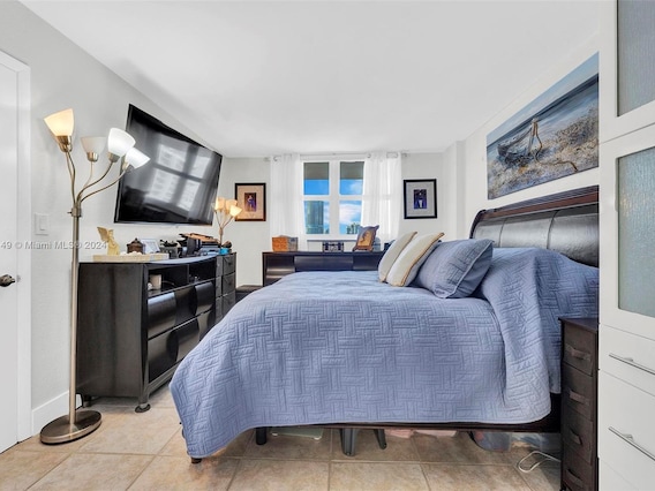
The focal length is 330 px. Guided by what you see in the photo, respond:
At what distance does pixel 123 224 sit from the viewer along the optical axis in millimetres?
2623

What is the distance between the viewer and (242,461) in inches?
60.5

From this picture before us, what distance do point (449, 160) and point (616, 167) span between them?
3.60m

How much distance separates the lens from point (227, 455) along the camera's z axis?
1.58 meters

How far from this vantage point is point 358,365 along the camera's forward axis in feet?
4.57

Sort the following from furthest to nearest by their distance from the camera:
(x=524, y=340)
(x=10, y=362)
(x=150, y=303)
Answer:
(x=150, y=303)
(x=10, y=362)
(x=524, y=340)

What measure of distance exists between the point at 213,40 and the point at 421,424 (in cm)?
242

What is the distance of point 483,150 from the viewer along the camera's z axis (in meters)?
3.50

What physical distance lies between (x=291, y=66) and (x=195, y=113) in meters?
1.33

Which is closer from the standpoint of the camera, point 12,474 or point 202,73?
point 12,474

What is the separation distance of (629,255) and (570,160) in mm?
1587

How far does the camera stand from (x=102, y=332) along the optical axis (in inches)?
81.2

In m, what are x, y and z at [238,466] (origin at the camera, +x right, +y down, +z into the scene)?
(-0.41, 1.01, 1.51)

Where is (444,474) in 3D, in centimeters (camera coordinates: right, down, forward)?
(52, 101, 145)

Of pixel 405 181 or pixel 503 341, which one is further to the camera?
pixel 405 181

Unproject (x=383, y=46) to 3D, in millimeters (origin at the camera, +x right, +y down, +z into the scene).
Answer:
(361, -1288, 2121)

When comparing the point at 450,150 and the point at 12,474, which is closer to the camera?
the point at 12,474

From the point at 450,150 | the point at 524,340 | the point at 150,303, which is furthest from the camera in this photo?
the point at 450,150

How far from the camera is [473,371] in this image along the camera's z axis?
1.36 m

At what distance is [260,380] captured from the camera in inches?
54.6

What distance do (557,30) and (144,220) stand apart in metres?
3.22

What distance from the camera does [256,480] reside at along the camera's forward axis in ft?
4.66

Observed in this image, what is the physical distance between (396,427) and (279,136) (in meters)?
3.34
